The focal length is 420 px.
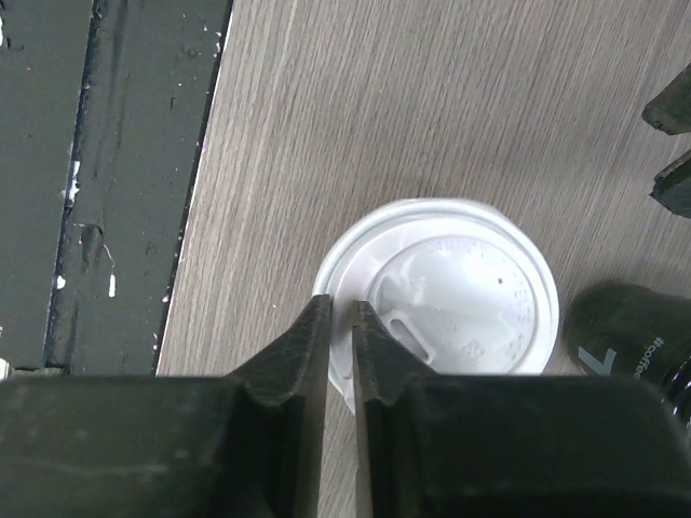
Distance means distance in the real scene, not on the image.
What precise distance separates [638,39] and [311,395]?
0.881 feet

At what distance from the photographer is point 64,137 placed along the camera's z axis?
0.213m

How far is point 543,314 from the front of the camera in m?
0.150

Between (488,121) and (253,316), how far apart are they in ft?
0.571

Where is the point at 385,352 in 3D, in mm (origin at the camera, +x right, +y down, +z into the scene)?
(9, 21, 94)

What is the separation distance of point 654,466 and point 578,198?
253 millimetres

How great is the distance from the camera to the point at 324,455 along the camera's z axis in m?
0.276

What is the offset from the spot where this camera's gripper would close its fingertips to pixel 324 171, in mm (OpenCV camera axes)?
(-10, -66, 83)

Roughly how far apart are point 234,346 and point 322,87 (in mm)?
155

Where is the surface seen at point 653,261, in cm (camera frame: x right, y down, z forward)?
(19.4, 0.2, 26.4)

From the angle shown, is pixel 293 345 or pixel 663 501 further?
pixel 293 345

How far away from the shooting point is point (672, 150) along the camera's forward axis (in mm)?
248

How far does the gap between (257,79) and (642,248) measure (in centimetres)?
25.1

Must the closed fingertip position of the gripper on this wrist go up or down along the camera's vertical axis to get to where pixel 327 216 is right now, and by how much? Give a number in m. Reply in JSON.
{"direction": "up", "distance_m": 0.042}

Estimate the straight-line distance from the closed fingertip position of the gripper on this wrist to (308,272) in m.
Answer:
0.098

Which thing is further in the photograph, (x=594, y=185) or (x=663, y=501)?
(x=594, y=185)

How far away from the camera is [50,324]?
236mm

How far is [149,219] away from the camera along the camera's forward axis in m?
0.229

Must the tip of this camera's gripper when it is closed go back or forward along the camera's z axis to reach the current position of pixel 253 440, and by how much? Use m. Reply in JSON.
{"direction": "back", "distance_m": 0.103}

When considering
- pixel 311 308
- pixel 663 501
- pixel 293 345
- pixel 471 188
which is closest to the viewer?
pixel 663 501

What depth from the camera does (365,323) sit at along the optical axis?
0.115 m

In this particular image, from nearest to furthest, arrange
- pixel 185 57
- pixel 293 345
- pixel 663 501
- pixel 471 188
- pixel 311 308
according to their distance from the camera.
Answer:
pixel 663 501 < pixel 293 345 < pixel 311 308 < pixel 185 57 < pixel 471 188

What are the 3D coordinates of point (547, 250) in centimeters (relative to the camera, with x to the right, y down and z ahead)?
(12.2, -0.5, 25.5)

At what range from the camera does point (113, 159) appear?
220mm

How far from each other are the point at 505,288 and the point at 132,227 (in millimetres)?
193

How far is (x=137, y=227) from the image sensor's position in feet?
0.753

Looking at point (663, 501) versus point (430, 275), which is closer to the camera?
point (663, 501)
